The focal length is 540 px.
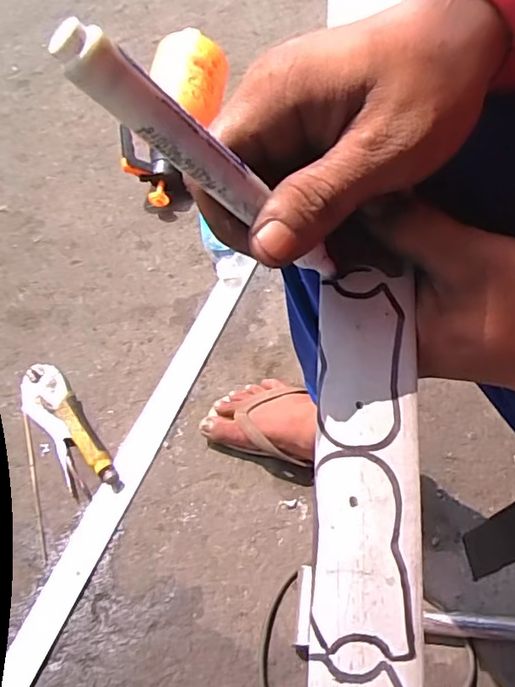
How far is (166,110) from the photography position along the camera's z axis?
0.507 ft

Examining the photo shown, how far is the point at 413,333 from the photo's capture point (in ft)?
0.736

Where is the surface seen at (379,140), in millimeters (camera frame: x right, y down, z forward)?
(40, -66, 175)

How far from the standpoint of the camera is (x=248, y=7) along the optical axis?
130.1cm

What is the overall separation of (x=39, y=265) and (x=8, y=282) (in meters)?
0.053

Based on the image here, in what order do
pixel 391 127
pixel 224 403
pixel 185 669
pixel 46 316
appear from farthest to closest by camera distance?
pixel 46 316 > pixel 224 403 > pixel 185 669 > pixel 391 127

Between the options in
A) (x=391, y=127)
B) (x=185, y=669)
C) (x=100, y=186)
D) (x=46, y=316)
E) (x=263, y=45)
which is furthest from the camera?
(x=263, y=45)

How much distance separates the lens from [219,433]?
0.656 meters

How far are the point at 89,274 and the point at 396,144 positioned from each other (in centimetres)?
73.3

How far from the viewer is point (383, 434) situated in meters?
0.210

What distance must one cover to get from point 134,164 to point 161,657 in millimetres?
708

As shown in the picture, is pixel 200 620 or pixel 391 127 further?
pixel 200 620

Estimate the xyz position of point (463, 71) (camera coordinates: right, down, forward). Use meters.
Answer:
(0.070, -0.093, 0.184)

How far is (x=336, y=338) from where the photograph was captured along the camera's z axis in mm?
223

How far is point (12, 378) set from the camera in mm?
735

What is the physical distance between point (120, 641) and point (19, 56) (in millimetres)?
1215

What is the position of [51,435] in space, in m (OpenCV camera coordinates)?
(-0.260, 0.116, 0.678)

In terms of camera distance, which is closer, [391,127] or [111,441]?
[391,127]

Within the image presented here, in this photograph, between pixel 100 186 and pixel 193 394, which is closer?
pixel 193 394

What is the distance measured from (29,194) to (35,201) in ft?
0.080

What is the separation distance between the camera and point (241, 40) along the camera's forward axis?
1200mm

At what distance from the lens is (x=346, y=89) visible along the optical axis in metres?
0.175

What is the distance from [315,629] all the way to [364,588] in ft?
0.074
